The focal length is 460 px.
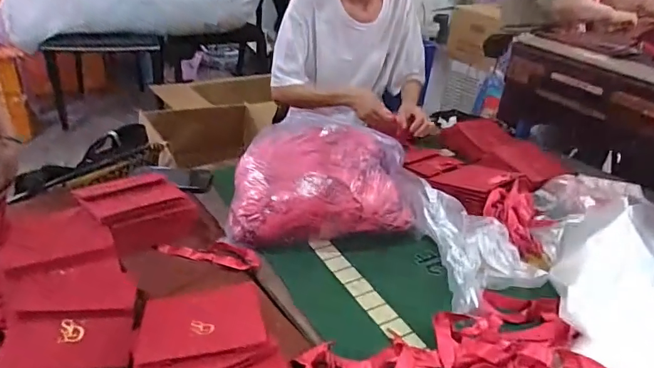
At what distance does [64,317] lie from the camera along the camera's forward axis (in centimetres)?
58.1

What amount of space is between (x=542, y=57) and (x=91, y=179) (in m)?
1.206

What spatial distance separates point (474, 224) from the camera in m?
0.823

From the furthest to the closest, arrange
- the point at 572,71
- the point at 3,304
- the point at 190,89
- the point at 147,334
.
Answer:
the point at 190,89 > the point at 572,71 > the point at 3,304 > the point at 147,334

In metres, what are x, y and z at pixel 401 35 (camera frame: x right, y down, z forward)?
(0.235, -0.469, 1.463)

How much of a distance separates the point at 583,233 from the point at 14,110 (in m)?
2.498

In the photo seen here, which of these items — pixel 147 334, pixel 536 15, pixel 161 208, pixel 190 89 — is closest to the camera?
pixel 147 334

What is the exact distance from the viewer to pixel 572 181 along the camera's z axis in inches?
39.77

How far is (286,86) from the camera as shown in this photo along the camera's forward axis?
1.322 meters

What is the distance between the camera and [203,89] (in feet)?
8.595

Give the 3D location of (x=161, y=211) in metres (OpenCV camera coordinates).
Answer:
(-0.269, 0.045, 0.750)

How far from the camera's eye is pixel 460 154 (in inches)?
46.49

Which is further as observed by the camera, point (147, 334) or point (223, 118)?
point (223, 118)

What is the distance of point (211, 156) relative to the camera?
5.888 ft

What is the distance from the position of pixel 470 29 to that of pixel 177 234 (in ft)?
7.243

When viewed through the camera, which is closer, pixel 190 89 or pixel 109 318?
pixel 109 318

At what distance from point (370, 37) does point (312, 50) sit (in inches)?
7.52

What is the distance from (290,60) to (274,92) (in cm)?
10.8

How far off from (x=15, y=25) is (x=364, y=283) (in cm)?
253.8

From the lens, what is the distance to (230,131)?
5.868 ft

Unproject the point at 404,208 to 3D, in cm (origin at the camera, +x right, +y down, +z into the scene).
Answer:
(14.0, 4.5, 83.3)

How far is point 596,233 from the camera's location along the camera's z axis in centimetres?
78.7

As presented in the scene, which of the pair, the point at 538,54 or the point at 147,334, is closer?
the point at 147,334
